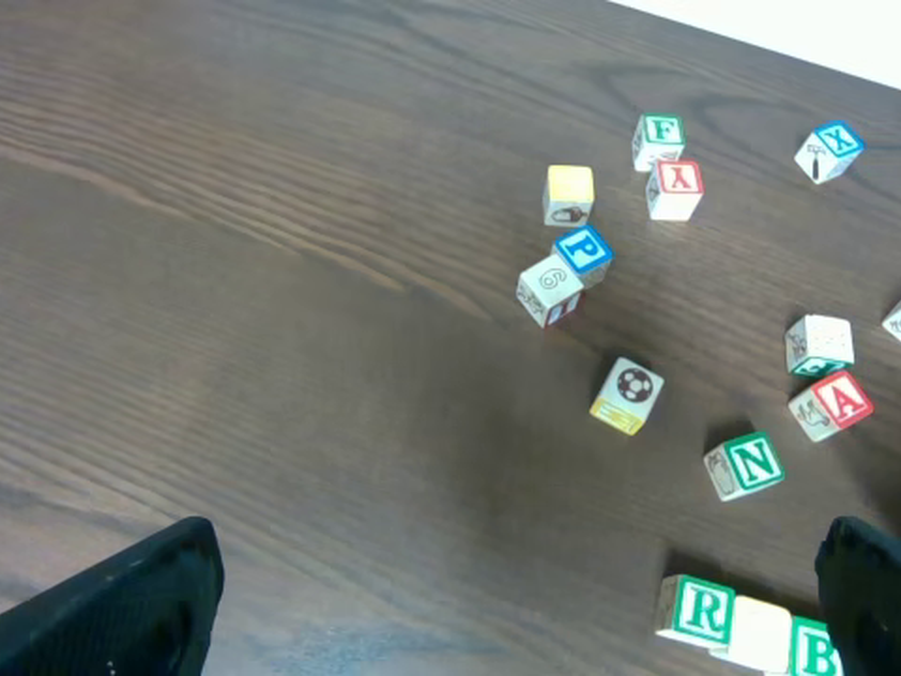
Which side of the plain-sided block seen at [817, 337], left or right in the image, would need padding to protect it from a sideways knock against the pale block seen at [550, 284]? -> Left.
Suppose the planner flips the frame vertically. Which side, left or right, holds the plain-sided block seen at [817, 337]? -> Right.
